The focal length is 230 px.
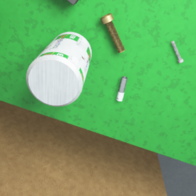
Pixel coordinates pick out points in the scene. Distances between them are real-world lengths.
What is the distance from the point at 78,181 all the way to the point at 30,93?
0.43m

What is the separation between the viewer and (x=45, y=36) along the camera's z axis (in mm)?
359

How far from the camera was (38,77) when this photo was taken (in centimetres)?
25.9

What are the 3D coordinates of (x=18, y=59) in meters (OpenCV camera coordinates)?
(-0.133, -0.065, 0.381)

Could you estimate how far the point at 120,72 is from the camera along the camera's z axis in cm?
38.0

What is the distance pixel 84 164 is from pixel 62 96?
0.58m

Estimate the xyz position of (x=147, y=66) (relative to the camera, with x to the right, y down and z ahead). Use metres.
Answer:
(0.083, -0.051, 0.372)

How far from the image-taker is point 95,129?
441mm

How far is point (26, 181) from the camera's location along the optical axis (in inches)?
26.32

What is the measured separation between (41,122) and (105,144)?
0.27 metres

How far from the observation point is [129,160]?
0.90m

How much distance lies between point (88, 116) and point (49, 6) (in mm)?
202

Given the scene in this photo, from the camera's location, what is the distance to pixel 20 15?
347mm

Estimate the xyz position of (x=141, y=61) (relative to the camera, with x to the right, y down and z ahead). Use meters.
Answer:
(0.071, -0.059, 0.368)

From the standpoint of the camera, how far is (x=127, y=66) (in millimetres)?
373

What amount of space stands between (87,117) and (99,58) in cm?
11.8

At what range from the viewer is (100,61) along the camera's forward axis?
0.37 metres
